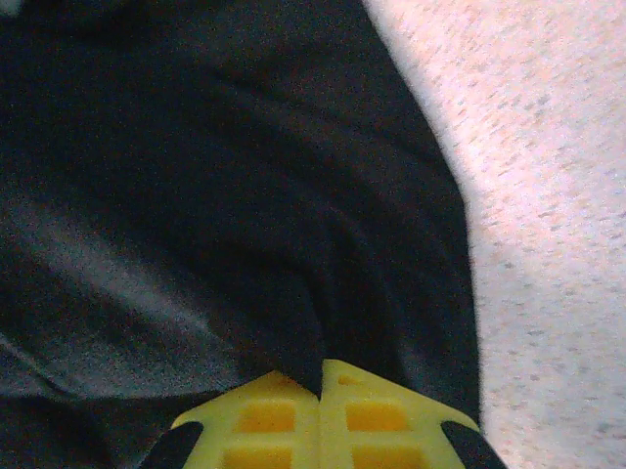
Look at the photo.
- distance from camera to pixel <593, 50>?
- About 21.3 centimeters.
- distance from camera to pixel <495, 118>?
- About 20.6 centimeters.
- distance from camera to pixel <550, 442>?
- About 16.8 centimeters.
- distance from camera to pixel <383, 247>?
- About 18.6 centimeters.
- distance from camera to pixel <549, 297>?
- About 18.3 centimeters.
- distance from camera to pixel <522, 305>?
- About 18.3 centimeters.
